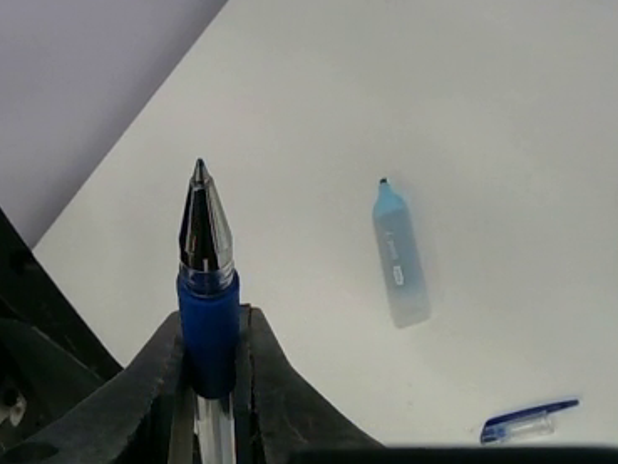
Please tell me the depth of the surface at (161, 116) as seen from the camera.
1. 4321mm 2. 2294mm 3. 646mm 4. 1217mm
3
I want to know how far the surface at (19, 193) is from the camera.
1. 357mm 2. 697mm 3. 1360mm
2
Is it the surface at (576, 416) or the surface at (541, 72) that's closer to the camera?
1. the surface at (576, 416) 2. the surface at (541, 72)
1
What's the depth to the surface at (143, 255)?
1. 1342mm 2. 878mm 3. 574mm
3
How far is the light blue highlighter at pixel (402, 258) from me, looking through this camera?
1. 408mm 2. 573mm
1
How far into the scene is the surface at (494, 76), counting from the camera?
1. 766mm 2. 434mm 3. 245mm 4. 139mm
2
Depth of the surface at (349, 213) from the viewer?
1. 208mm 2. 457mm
2
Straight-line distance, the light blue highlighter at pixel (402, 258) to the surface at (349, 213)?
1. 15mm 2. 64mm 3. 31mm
2
